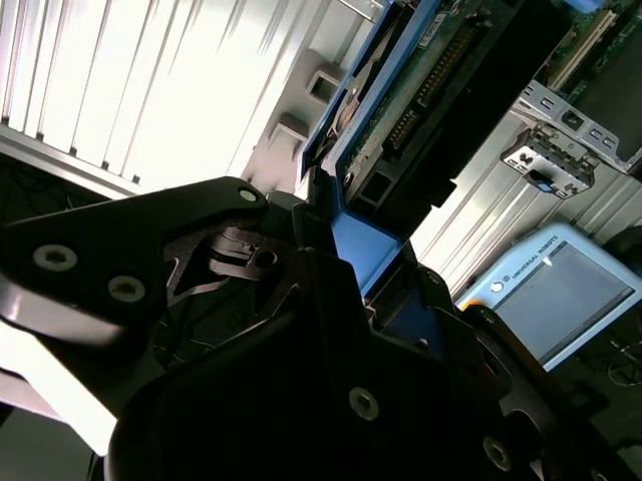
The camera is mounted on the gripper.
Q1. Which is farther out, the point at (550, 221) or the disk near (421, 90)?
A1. The point at (550, 221).

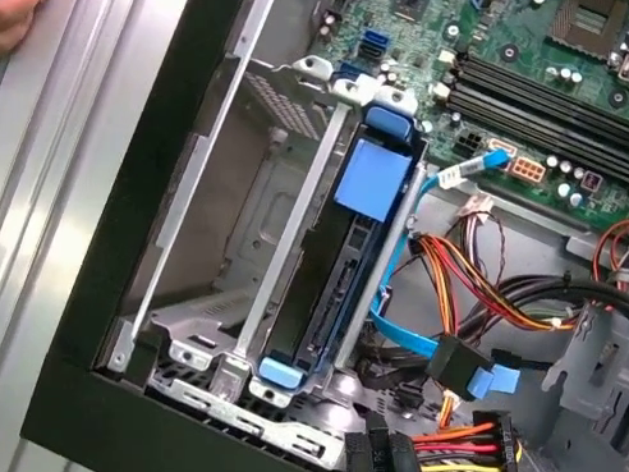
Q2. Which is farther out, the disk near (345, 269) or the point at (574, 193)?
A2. The point at (574, 193).

